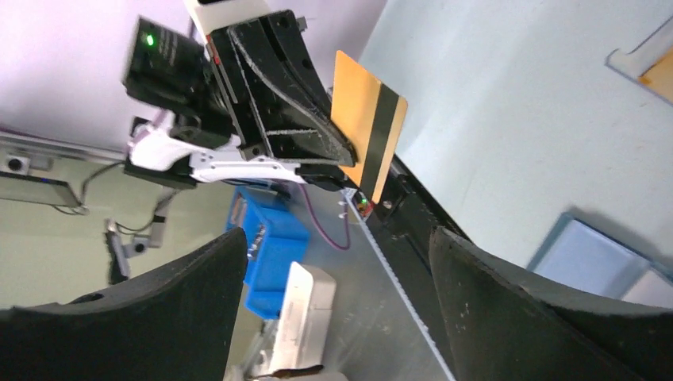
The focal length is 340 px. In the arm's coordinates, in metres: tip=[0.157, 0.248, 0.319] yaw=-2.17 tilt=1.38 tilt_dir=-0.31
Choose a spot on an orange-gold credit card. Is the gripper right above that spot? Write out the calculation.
Orange-gold credit card: pixel (367, 106)
Spot straight below the gripper: (609, 273)
Error right in the image ≈ 0.001 m
Error up in the image ≈ 0.070 m
Image right, in the arm's axes = (cos(yaw), sin(yaw)) = (cos(-2.17), sin(-2.17)) = (-0.564, -0.826)
Image up, in the arm's axes = (-sin(yaw), cos(yaw)) = (0.826, -0.564)
Move = error right × image right + error up × image up = 0.001 × (-0.564, -0.826) + 0.070 × (0.826, -0.564) = (0.057, -0.040) m
Goal = tip + move = (0.157, 0.248) + (0.057, -0.040) = (0.214, 0.208) m
Distance to move = √(0.057² + (-0.040)²) = 0.070 m
Lined up (within 0.02 m)? 0.070 ≥ 0.02, so no
